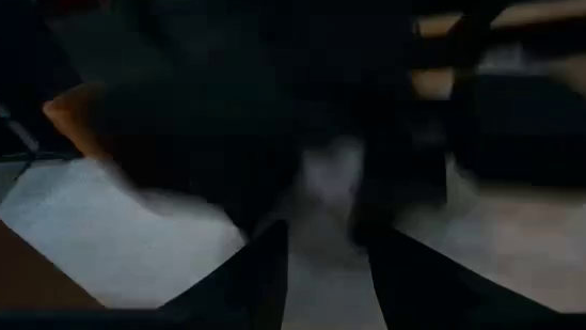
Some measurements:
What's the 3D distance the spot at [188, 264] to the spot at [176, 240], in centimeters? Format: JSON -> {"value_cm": 3.1}
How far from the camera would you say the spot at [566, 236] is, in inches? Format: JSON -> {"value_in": 10.2}
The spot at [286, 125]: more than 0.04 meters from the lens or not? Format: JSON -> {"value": true}
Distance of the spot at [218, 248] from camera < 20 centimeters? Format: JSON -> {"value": false}
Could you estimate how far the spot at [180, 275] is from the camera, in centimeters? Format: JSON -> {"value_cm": 29.6}
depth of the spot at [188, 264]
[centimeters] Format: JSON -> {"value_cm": 30.3}
